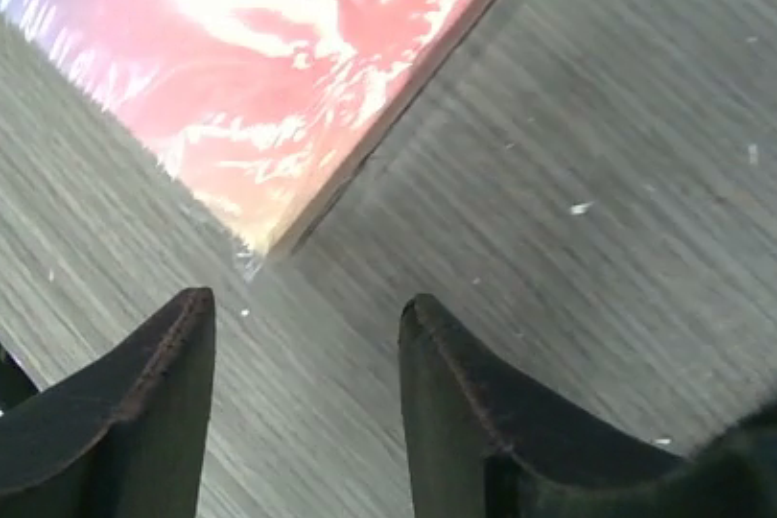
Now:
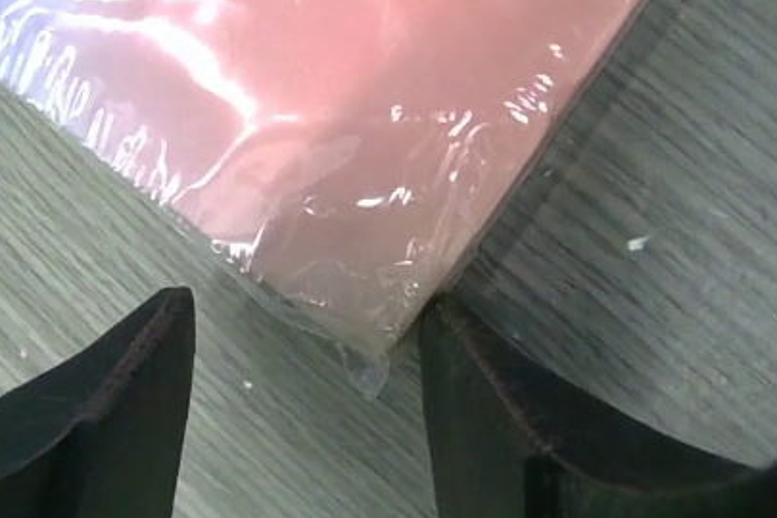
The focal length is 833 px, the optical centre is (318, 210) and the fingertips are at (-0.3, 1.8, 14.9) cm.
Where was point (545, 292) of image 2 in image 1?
[502, 245]
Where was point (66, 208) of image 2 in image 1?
[99, 151]
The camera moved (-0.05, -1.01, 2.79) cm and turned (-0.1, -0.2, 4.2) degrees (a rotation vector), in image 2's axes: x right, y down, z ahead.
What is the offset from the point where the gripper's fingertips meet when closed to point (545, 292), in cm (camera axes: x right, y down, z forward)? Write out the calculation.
Same point in image 1: (502, 245)
Lens distortion: small
Without the rotation = (502, 245) rotated by (0.1, 0.2, -4.2) degrees = (507, 230)
Disparity in y = 230 − 292 = -62 px
Pixels from centre = 230 − 210 = 20 px
Depth = (focal length × move down − pixels from centre × move ahead) ÷ disparity = (833 × (-1.01) − 20 × 2.79) ÷ (-62) = (-841.33 − 55.8) ÷ (-62) = -897.13 ÷ (-62) = 14.5 cm
Right of the camera = (x − centre x) × depth ÷ focal length = (545 − 318) × 14.5 ÷ 833 = 4.0 cm
Down from the camera = (y − centre y) × depth ÷ focal length = (292 − 210) × 14.5 ÷ 833 = 1.4 cm
From the fingertips = (right, down, depth) − fingertips = (4.0, 1.4, 14.5) − (-0.3, 1.8, 14.9) = (4.3, -0.4, -0.4) cm
Between the fingers? maybe
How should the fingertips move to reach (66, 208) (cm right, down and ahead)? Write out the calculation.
Same point in image 1: (99, 151)
Lens distortion: small
Without the rotation = (99, 151) rotated by (0.1, 0.2, -4.2) degrees = (98, 166)
Disparity in y = 166 − 208 = -42 px
Pixels from centre = 166 − 210 = -44 px
Depth = (focal length × move down − pixels from centre × move ahead) ÷ disparity = (833 × (-1.01) − (-44) × 2.79) ÷ (-42) = (-841.33 − (-122.76)) ÷ (-42) = -718.57 ÷ (-42) = 17.1 cm
Right of the camera = (x − centre x) × depth ÷ focal length = (66 − 318) × 17.1 ÷ 833 = -5.2 cm
Down from the camera = (y − centre y) × depth ÷ focal length = (208 − 210) × 17.1 ÷ 833 = 0.0 cm
From the fingertips = (right, down, depth) − fingertips = (-5.2, 0.0, 17.1) − (-0.3, 1.8, 14.9) = (-4.9, -1.8, 2.2) cm
Between the fingers? no
